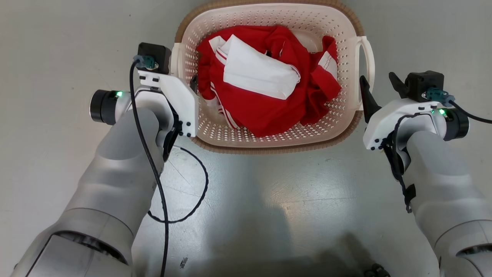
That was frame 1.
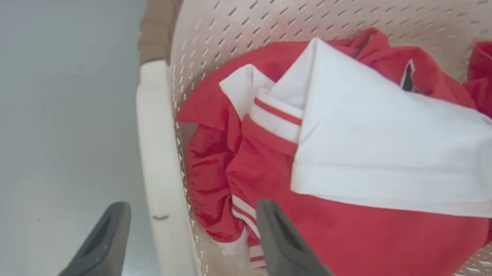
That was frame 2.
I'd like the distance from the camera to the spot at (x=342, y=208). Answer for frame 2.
It's 177 millimeters away.
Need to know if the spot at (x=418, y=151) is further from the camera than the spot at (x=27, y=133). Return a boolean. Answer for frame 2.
false
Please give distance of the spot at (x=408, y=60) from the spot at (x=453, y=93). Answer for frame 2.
37 millimeters or so.
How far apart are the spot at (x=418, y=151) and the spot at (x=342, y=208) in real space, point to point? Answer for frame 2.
Around 49 millimeters, point to point.
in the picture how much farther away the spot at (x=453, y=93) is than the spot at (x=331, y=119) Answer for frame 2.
Estimated 68 millimeters.
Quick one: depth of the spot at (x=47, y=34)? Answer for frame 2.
226 millimeters from the camera.
